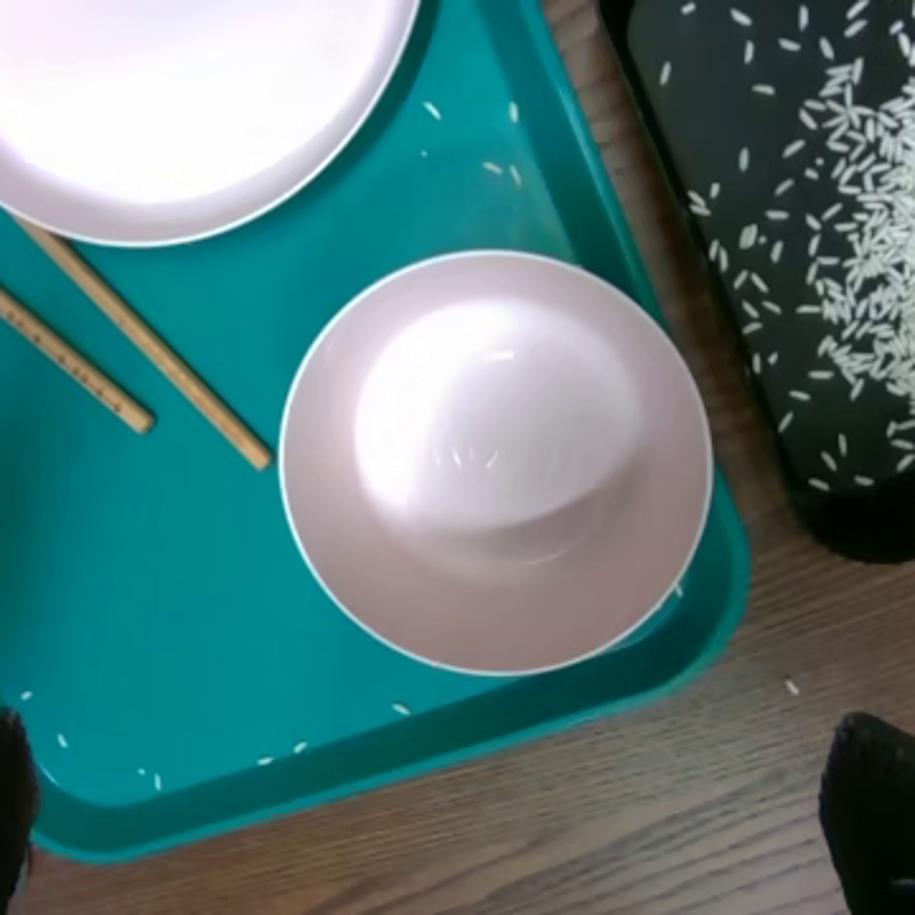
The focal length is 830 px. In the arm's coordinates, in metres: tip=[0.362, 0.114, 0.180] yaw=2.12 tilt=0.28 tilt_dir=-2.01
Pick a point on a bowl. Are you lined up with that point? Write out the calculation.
Bowl: pixel (496, 458)
Spot straight below the gripper: (514, 453)
Error right in the image ≈ -0.006 m
Error up in the image ≈ -0.002 m
Image right, in the arm's axes = (cos(yaw), sin(yaw)) = (cos(2.12), sin(2.12)) = (-0.522, 0.853)
Image up, in the arm's axes = (-sin(yaw), cos(yaw)) = (-0.853, -0.522)
Move = error right * image right + error up * image up = -0.006 * (-0.522, 0.853) + (-0.002) * (-0.853, -0.522) = (0.005, -0.004) m
Goal = tip + move = (0.362, 0.114) + (0.005, -0.004) = (0.367, 0.110) m
Length of the move = sqrt(0.005^2 + (-0.004)^2) = 0.006 m
Lined up (within 0.02 m)? 0.006 < 0.02, so yes
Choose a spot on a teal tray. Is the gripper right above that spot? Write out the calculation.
Teal tray: pixel (108, 601)
Spot straight below the gripper: (514, 453)
Error right in the image ≈ -0.154 m
Error up in the image ≈ -0.064 m
Image right, in the arm's axes = (cos(yaw), sin(yaw)) = (cos(2.12), sin(2.12)) = (-0.522, 0.853)
Image up, in the arm's axes = (-sin(yaw), cos(yaw)) = (-0.853, -0.522)
Move = error right * image right + error up * image up = -0.154 * (-0.522, 0.853) + (-0.064) * (-0.853, -0.522) = (0.135, -0.098) m
Goal = tip + move = (0.362, 0.114) + (0.135, -0.098) = (0.497, 0.016) m
Length of the move = sqrt(0.135^2 + (-0.098)^2) = 0.167 m
Lined up (within 0.02 m)? 0.167 >= 0.02, so no
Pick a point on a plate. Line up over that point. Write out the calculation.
Plate: pixel (141, 115)
Spot straight below the gripper: (514, 453)
Error right in the image ≈ -0.127 m
Error up in the image ≈ 0.110 m
Image right, in the arm's axes = (cos(yaw), sin(yaw)) = (cos(2.12), sin(2.12)) = (-0.522, 0.853)
Image up, in the arm's axes = (-sin(yaw), cos(yaw)) = (-0.853, -0.522)
Move = error right * image right + error up * image up = -0.127 * (-0.522, 0.853) + 0.110 * (-0.853, -0.522) = (-0.028, -0.166) m
Goal = tip + move = (0.362, 0.114) + (-0.028, -0.166) = (0.334, -0.052) m
Length of the move = sqrt((-0.028)^2 + (-0.166)^2) = 0.168 m
Lined up to begin with (within 0.02 m)? 0.168 >= 0.02, so no
